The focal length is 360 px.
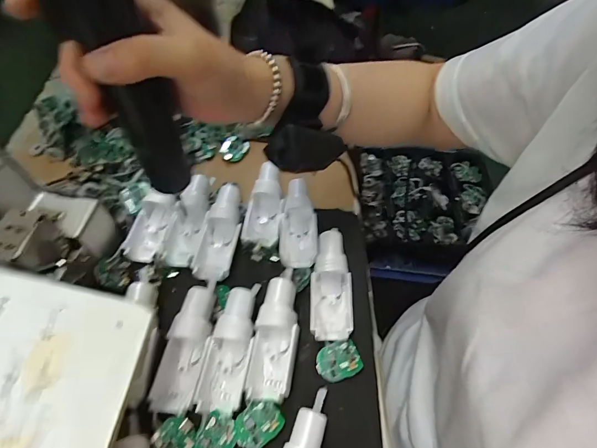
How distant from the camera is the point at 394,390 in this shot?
366 millimetres

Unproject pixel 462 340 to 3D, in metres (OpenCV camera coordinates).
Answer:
(0.108, 0.076, 0.237)

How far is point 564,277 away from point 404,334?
0.22 metres

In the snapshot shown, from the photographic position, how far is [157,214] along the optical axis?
36.8 centimetres

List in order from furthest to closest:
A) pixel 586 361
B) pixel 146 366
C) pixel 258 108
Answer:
pixel 146 366
pixel 258 108
pixel 586 361

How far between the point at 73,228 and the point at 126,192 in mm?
99

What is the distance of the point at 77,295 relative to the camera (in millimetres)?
229

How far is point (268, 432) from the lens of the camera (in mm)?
273

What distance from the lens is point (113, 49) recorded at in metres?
0.17

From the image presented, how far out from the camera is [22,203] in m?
0.30

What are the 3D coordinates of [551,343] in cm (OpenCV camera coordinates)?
(13.2, 6.2, 18.8)

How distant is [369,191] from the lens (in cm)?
82.4

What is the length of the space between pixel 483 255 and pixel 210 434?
0.24 meters

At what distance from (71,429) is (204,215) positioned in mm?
206

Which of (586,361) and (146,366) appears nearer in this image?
(586,361)

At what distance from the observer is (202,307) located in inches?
11.56

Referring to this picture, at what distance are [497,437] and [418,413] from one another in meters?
0.14

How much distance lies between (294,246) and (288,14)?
35.4cm

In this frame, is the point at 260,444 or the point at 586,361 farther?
the point at 260,444

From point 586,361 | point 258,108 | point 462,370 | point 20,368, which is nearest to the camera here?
point 586,361

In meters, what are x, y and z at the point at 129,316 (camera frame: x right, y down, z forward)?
(-0.110, 0.060, 0.235)

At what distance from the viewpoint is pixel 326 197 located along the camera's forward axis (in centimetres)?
39.1

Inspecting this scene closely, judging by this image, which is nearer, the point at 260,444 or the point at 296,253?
the point at 260,444
